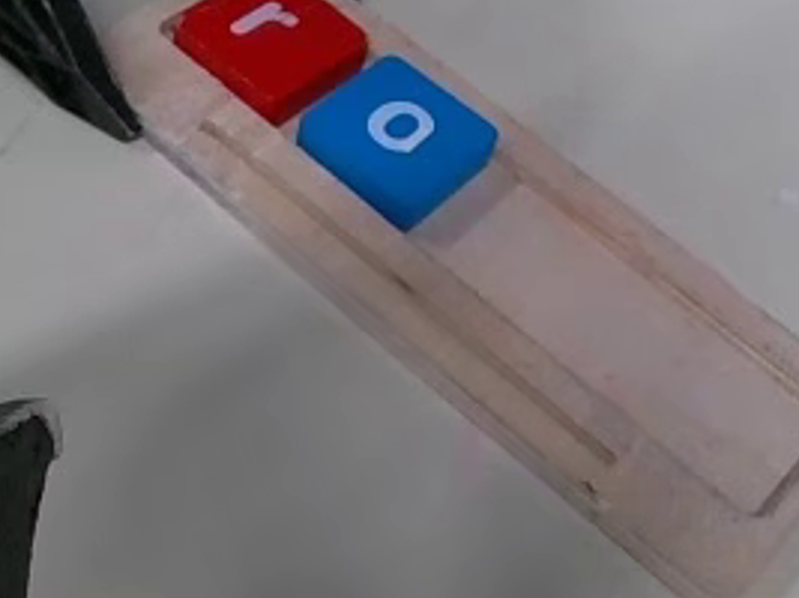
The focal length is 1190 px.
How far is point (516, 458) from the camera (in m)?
0.22
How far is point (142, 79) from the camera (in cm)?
25.1
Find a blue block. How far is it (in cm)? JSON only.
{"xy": [387, 133], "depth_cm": 25.1}
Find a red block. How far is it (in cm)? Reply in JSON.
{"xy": [267, 37], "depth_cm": 25.7}
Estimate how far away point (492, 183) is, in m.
0.25
